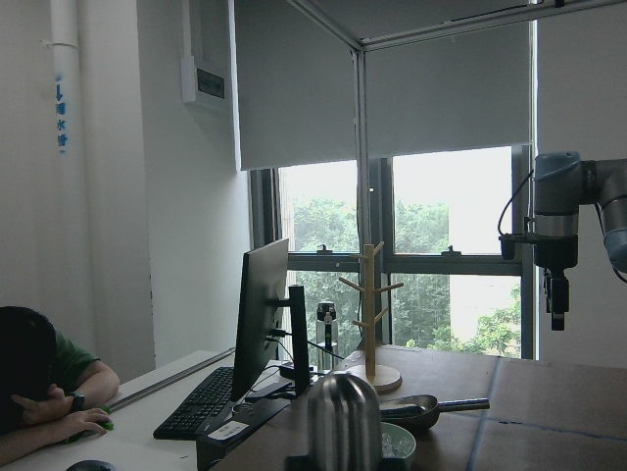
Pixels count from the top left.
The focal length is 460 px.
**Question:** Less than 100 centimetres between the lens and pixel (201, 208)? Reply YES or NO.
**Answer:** NO

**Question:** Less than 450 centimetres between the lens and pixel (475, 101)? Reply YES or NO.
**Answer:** YES

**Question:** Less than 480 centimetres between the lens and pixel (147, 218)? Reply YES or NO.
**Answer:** YES

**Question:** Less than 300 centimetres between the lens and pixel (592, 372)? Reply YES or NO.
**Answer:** YES

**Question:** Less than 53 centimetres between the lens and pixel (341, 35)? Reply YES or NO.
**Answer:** NO

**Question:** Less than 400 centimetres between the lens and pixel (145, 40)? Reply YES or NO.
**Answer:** YES

